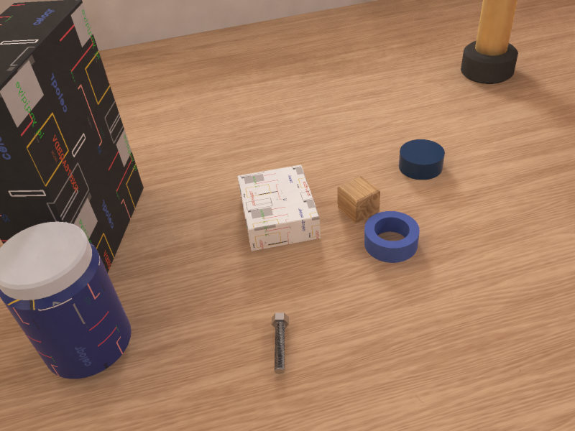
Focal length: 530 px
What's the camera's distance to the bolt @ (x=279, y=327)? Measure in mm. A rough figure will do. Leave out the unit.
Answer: 431
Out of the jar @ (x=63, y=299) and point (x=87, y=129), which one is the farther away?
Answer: point (x=87, y=129)
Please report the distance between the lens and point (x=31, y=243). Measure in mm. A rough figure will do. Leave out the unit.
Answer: 376
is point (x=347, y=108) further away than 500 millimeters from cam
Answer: yes
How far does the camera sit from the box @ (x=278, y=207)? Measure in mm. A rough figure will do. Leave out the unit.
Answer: 511
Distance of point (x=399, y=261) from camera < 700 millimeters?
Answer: yes
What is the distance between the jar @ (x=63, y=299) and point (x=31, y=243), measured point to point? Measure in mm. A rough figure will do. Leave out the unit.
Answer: 49
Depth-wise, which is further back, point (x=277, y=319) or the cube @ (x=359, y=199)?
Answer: cube @ (x=359, y=199)
